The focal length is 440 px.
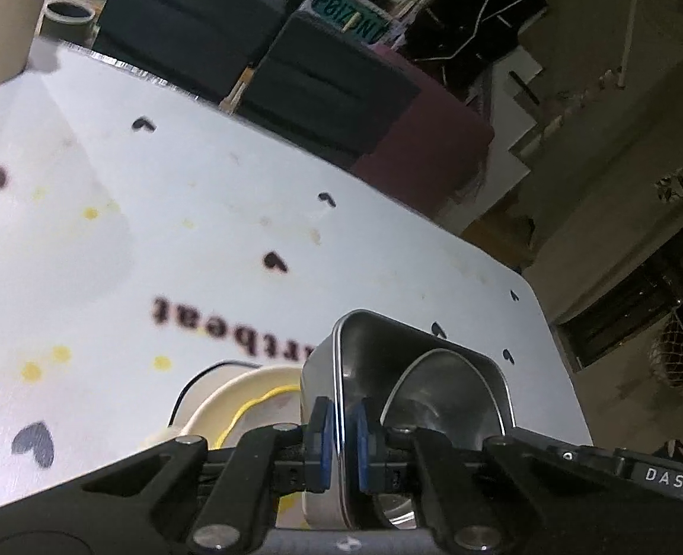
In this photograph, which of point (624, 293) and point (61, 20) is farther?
point (624, 293)

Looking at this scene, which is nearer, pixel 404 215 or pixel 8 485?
pixel 8 485

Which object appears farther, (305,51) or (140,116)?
(305,51)

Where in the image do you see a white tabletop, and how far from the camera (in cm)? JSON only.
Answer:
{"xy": [111, 228], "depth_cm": 31.2}

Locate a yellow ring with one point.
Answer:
(243, 408)

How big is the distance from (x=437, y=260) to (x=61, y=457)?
52.5cm

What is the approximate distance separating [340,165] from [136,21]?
595 millimetres

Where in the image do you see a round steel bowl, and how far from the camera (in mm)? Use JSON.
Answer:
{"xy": [434, 394], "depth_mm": 190}

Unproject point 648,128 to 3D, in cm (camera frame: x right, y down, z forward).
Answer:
(180.0, -91.6, 205.8)

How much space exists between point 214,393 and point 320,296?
0.669ft

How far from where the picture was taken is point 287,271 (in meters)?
0.409

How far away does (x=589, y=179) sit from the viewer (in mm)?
2381

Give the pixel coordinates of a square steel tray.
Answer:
[360,366]

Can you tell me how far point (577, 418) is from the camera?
1.963ft

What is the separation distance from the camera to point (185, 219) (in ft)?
1.211

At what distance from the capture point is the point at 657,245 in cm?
198.9

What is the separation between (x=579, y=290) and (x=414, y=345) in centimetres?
254.5

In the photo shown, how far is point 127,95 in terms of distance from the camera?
42.5cm

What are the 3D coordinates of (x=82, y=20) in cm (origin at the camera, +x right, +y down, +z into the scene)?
(-98.5, -99.7, 126.5)

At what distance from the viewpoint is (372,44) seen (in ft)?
5.520

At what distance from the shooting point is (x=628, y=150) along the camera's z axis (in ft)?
7.308
